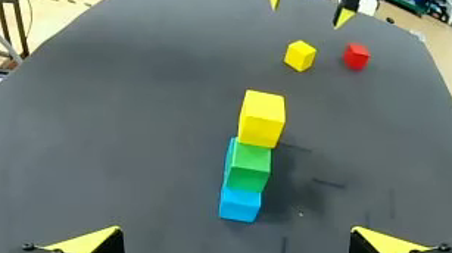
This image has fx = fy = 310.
Switching sharp focus from the green cube at pixel column 246, row 162 to the red cube at pixel column 354, row 56, should the focus distance move nearer or farther?
Farther
Which direction, left or right as seen in the image, should the green cube at pixel column 246, row 162 be nudged to get it farther from the red cube at pixel column 354, row 56?
Left
If a banner gradually covered the image from the top down, which of the green cube at pixel column 246, row 162 or the blue cube at pixel column 240, row 206 would be hidden first?
The green cube
Scanning this photo from top to bottom, which do you reach first, the green cube at pixel column 246, row 162 or the blue cube at pixel column 240, row 206?
The green cube
If a tool must reach the yellow cube at pixel column 262, row 111 from the side facing the red cube at pixel column 354, row 56, is that right or left, from the camera's view?
Right
